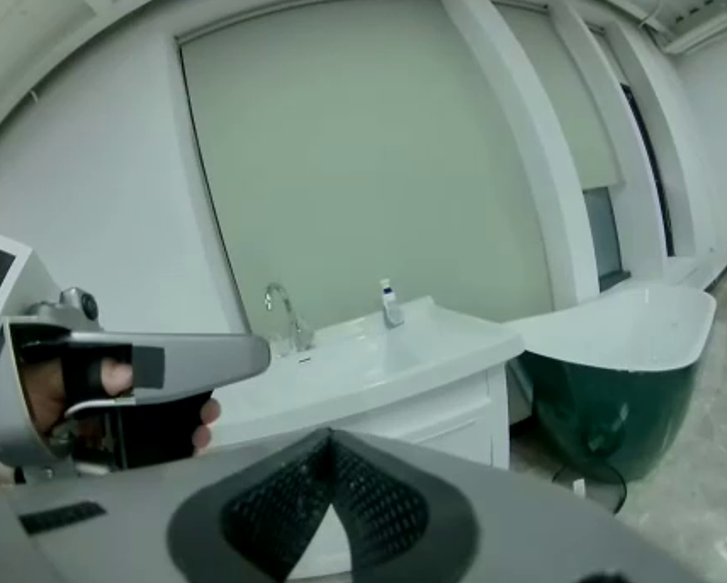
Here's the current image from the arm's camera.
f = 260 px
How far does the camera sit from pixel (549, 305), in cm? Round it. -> 120 cm
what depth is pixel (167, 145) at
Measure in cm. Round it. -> 79 cm
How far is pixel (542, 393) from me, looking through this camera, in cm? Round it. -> 70 cm
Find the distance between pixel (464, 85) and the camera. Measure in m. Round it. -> 1.08 m
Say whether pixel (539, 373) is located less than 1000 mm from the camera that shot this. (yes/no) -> Yes
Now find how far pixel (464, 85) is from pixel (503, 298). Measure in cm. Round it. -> 108 cm
